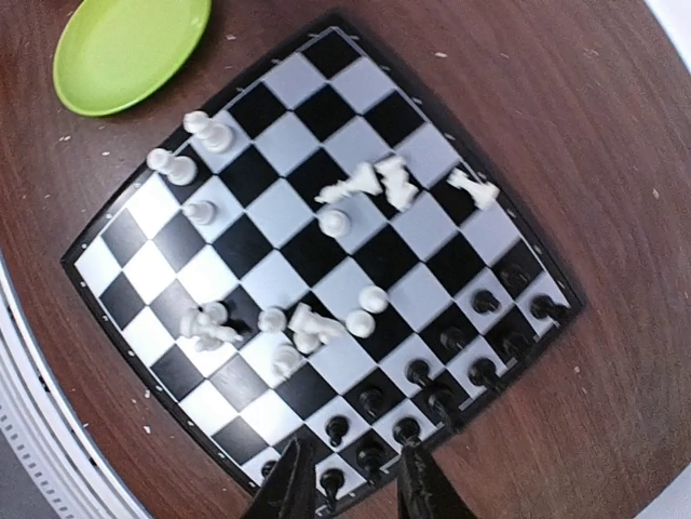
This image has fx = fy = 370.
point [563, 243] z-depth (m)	0.244
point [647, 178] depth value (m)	0.246
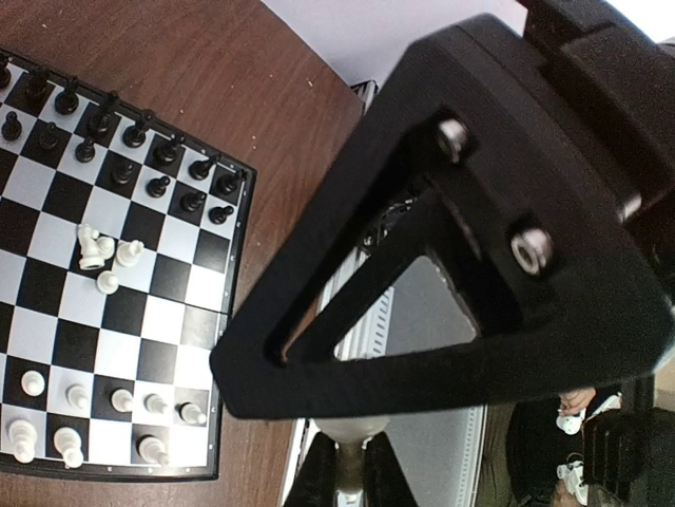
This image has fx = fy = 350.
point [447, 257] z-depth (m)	0.104
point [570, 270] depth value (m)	0.042
